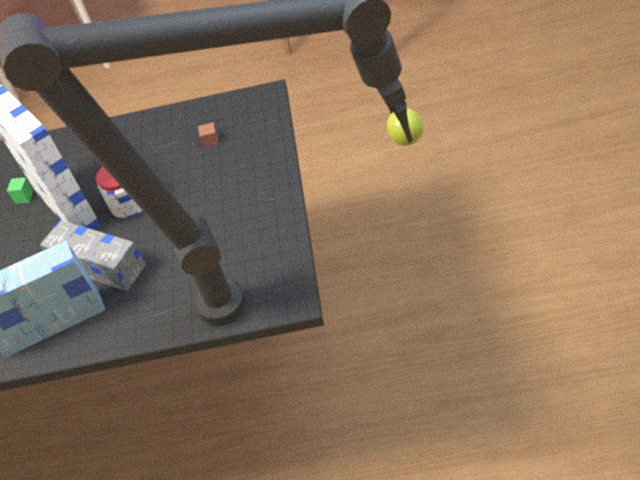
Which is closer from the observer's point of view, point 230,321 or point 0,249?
point 230,321

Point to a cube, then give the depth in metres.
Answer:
[208,135], 1.845 metres

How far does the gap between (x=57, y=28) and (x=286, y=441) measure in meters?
1.329

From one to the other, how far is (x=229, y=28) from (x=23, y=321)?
2.457ft

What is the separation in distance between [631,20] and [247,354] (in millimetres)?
1833

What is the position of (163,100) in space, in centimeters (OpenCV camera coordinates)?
(-59.1, -52.6, 308.8)

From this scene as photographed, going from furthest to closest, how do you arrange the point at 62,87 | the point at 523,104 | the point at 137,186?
the point at 523,104 > the point at 137,186 > the point at 62,87

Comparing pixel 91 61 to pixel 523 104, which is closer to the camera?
pixel 91 61

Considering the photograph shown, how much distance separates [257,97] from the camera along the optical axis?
1.952m

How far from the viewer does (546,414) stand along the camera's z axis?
6.648ft

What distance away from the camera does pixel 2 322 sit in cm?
151.5

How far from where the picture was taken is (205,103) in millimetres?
1971

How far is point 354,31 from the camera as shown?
45.94 inches

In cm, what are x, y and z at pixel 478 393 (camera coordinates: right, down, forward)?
(40.6, 39.3, 209.4)

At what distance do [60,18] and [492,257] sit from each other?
7.481ft

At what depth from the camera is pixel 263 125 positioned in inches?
74.16

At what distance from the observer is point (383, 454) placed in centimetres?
203.2

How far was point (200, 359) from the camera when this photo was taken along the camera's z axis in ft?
7.566
